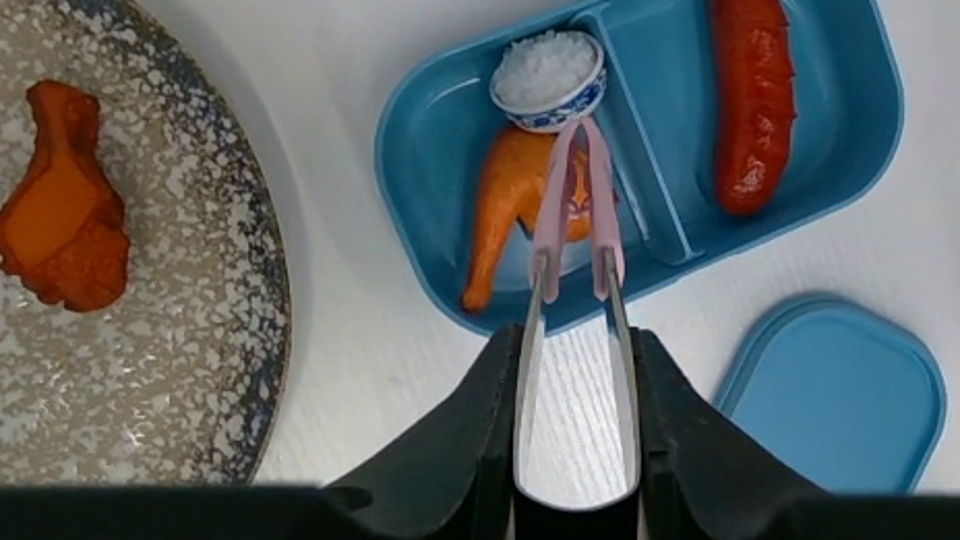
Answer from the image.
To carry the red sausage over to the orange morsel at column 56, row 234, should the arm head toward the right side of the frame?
No
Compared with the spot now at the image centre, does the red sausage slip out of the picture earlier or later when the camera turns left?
Earlier
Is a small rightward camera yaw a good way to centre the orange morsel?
No
